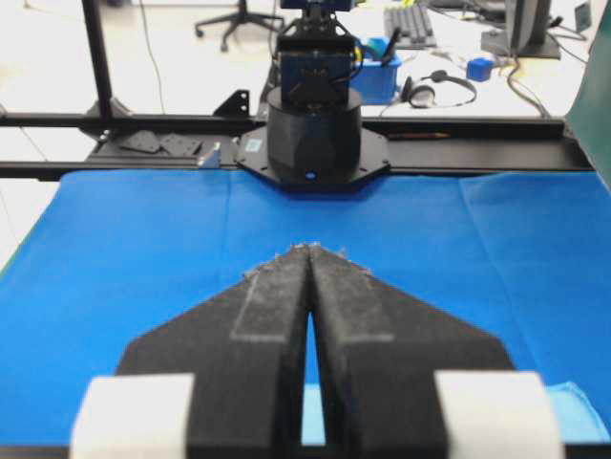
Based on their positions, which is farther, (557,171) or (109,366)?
(557,171)

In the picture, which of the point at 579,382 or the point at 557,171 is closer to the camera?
the point at 579,382

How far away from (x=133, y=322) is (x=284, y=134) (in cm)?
29.8

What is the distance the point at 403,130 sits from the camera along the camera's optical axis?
88.6 centimetres

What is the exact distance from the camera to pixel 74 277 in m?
0.600

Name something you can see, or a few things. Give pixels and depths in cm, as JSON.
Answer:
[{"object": "towel", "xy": [578, 405], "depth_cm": 47.7}]

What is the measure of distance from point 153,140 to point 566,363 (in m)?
0.601

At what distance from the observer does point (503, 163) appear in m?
0.818

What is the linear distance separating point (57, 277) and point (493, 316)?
1.356 ft

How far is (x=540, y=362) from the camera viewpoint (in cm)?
52.0

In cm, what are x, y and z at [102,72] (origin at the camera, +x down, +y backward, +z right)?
(-23.2, -86.5, -27.7)

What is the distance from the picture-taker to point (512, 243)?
67.0cm

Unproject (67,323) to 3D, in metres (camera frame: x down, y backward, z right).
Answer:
(0.074, -0.542, -0.205)

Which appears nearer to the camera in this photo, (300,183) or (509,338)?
(509,338)

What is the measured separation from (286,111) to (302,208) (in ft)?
0.370

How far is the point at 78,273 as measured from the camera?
1.985ft

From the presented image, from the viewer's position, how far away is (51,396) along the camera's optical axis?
0.471m

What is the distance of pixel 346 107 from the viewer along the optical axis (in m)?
0.714
